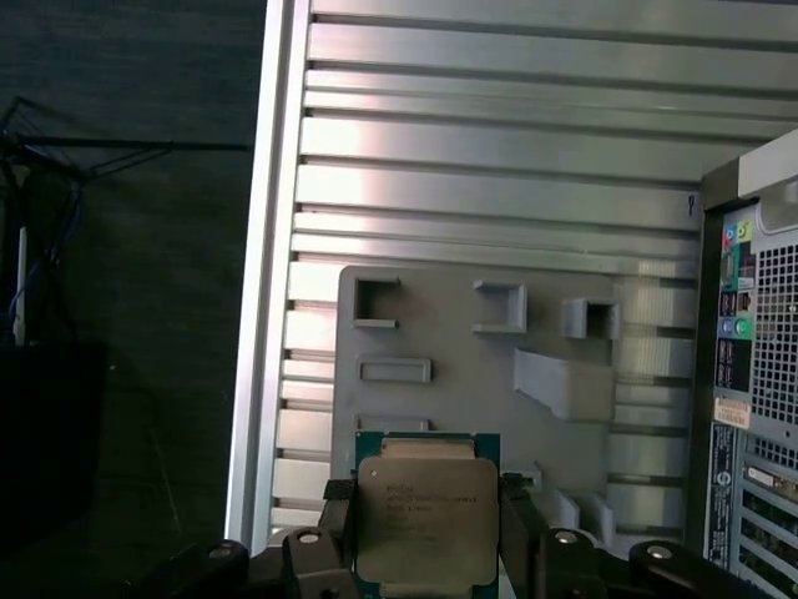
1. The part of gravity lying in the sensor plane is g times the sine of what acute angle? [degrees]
3
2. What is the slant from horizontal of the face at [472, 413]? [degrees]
1
